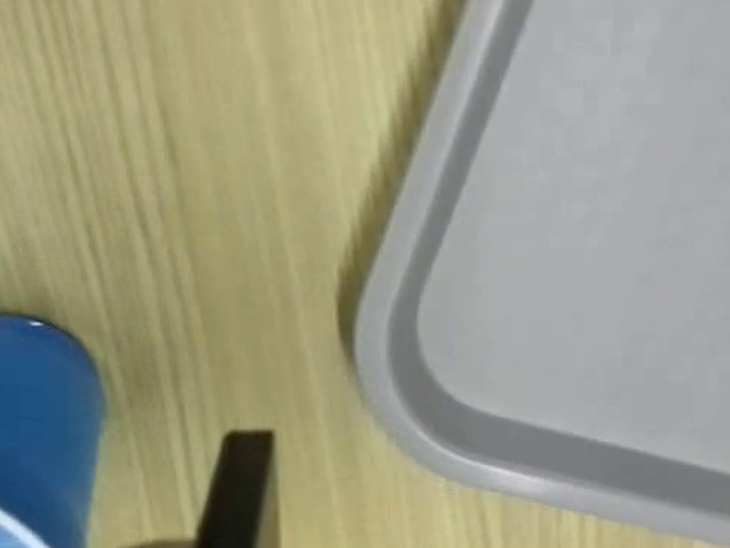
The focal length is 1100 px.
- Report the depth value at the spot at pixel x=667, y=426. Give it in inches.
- 14.6 in or so.
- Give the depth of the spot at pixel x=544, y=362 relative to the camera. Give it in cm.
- I'd say 35.8 cm.
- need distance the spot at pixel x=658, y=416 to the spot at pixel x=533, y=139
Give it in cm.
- Just about 10.9 cm.
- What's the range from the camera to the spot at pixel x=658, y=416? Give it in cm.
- Its depth is about 36.9 cm.
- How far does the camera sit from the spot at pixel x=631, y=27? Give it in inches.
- I'd say 12.5 in.
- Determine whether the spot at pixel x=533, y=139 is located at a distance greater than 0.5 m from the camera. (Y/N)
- N.
